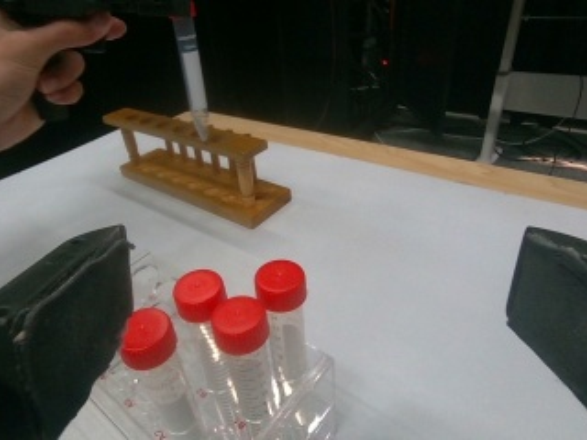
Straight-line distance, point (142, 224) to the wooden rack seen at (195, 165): 11.4 cm.
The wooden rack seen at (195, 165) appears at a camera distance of 50.8 cm.
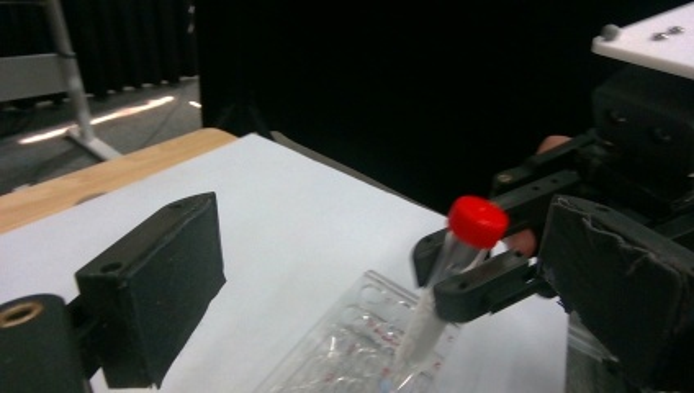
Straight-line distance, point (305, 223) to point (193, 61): 241.3 cm.
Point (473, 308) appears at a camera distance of 14.2 cm.
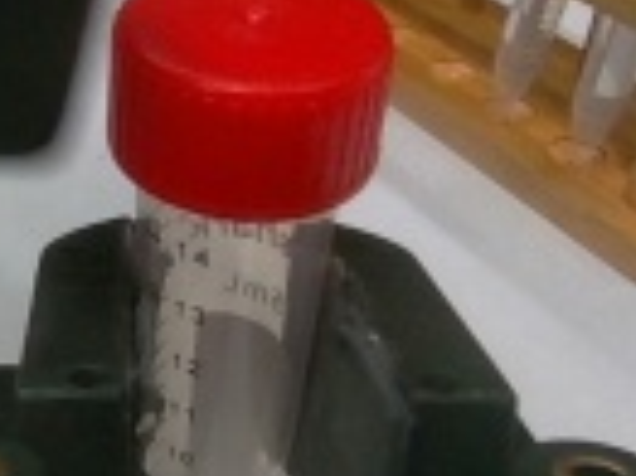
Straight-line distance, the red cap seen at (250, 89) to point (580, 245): 31.4 cm.
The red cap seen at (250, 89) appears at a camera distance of 6.0 cm.
